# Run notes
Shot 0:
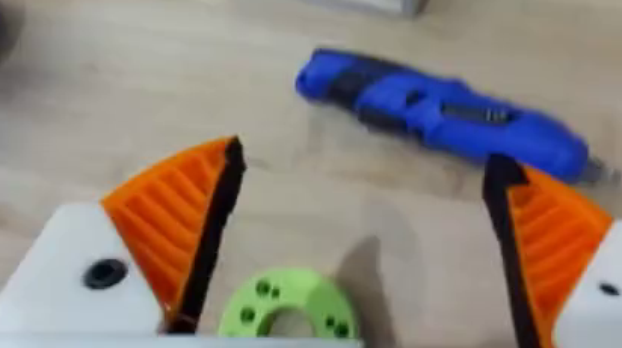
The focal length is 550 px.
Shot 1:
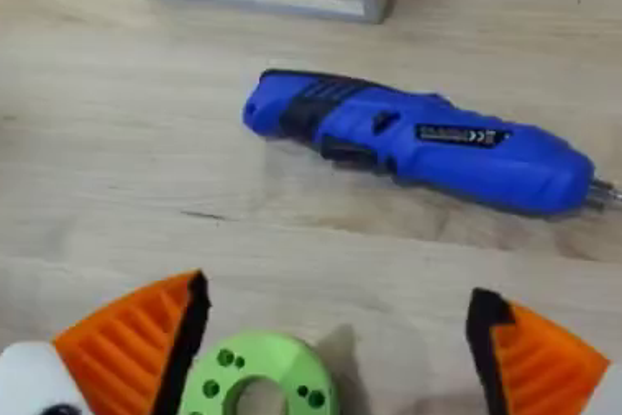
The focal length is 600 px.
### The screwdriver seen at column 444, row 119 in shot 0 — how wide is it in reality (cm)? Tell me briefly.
My estimate is 4.8 cm.

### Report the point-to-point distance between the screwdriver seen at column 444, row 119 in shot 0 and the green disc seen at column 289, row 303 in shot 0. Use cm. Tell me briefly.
That's roughly 15.3 cm.

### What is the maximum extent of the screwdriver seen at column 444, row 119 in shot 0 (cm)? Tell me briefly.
About 22.0 cm.

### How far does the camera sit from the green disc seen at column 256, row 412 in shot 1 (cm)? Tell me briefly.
About 34.4 cm.

